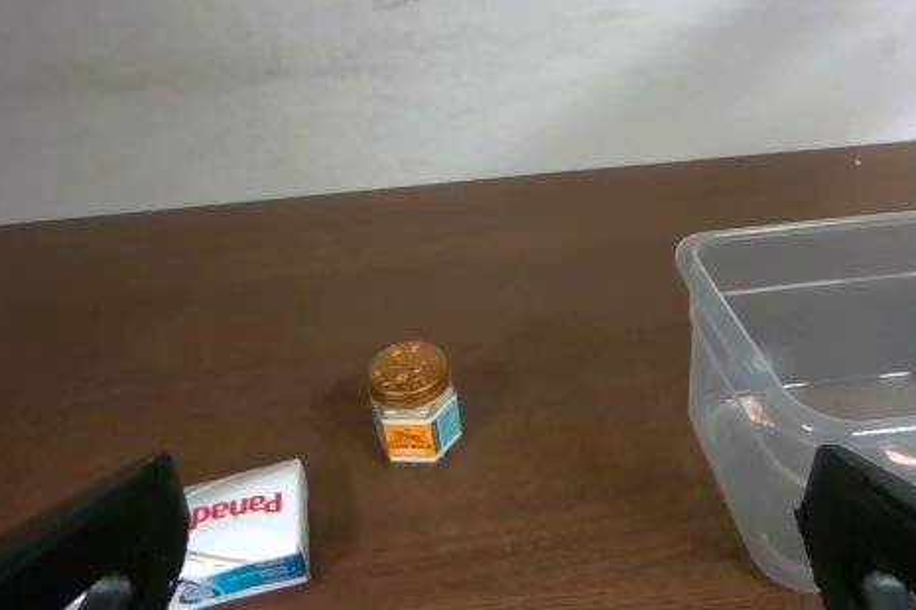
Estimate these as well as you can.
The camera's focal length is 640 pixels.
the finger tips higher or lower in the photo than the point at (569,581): Higher.
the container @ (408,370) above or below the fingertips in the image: Above.
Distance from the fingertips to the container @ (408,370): 21.5 cm.
